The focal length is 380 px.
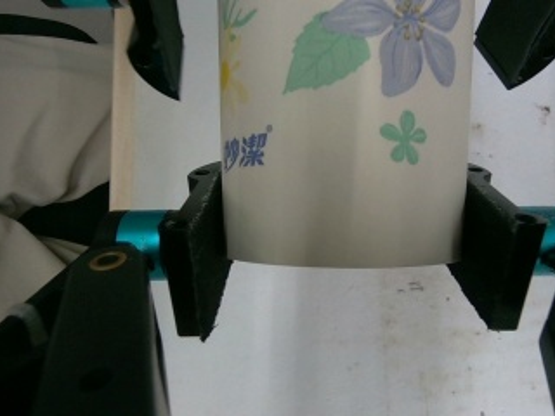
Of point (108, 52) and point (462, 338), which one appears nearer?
point (462, 338)

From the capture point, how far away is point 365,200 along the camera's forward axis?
0.201ft

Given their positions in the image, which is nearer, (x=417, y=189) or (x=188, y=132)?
(x=417, y=189)

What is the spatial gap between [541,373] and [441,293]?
78mm

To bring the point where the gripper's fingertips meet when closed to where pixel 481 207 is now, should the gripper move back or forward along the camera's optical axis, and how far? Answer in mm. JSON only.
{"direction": "back", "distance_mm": 36}

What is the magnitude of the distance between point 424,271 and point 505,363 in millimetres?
73

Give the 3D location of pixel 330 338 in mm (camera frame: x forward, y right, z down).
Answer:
(213, 30, 75)

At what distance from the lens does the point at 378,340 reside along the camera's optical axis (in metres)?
0.213

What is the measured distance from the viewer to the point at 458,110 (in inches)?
2.62

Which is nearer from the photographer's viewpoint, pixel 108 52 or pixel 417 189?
pixel 417 189

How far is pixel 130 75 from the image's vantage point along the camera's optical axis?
0.228 metres

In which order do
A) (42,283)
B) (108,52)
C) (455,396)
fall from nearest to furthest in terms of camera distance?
(455,396), (42,283), (108,52)

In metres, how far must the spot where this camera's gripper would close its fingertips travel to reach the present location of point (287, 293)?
0.112

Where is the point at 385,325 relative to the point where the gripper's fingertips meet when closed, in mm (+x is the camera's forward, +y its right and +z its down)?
(103, 46, 62)

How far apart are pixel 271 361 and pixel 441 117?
7.12 inches

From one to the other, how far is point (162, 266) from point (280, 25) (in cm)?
4.9

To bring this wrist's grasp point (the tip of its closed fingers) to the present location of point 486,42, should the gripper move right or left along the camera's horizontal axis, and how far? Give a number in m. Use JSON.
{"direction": "right", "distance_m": 0.048}

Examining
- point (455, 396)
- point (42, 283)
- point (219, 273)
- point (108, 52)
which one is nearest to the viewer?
point (219, 273)

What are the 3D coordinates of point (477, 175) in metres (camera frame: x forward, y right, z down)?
(0.087, 0.048, -0.008)

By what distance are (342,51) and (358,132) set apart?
13 millimetres

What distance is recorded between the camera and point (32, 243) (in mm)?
354

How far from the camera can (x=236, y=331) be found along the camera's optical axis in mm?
212

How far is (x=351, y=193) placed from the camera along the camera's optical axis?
61mm

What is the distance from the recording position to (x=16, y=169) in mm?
360

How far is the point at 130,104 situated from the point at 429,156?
0.203 meters

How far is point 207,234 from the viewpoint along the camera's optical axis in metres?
0.078

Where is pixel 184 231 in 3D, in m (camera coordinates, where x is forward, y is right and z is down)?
(0.069, -0.016, 0.004)
